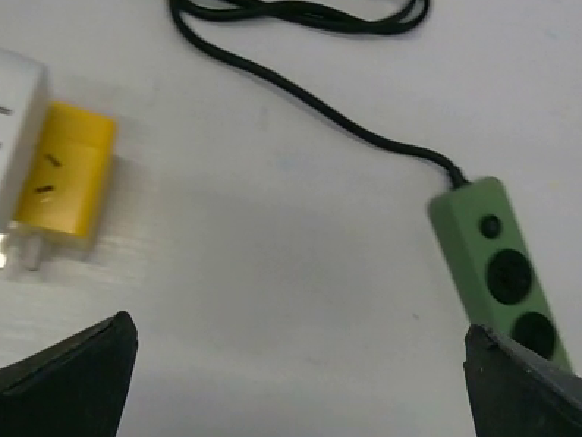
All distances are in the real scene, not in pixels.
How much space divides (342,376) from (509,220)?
0.150 metres

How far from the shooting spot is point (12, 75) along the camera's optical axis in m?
0.215

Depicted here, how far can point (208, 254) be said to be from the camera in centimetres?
33.9

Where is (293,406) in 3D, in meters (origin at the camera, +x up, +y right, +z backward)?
(-0.114, 0.002, -0.339)

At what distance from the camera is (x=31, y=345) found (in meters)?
0.304

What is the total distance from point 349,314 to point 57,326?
0.169 meters

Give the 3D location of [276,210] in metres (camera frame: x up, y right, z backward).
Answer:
(0.004, -0.009, -0.356)

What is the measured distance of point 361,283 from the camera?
36.5 centimetres

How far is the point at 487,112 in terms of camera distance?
1.367 feet

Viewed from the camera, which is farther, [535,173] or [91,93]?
[535,173]

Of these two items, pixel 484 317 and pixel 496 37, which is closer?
pixel 484 317

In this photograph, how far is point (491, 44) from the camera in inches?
16.83

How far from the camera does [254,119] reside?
0.362 metres

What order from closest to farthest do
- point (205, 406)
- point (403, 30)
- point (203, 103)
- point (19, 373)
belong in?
point (19, 373) < point (205, 406) < point (203, 103) < point (403, 30)

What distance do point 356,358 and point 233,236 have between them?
0.356 ft

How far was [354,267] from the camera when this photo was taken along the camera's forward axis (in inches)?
14.38

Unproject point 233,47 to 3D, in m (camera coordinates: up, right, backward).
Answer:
(0.104, -0.035, -0.365)

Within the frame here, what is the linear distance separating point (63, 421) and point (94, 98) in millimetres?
258

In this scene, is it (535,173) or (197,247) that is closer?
(197,247)

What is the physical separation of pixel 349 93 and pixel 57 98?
0.177 metres

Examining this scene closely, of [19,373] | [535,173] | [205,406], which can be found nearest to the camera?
[19,373]

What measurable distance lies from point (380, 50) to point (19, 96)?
252mm

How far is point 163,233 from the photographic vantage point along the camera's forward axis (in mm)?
333
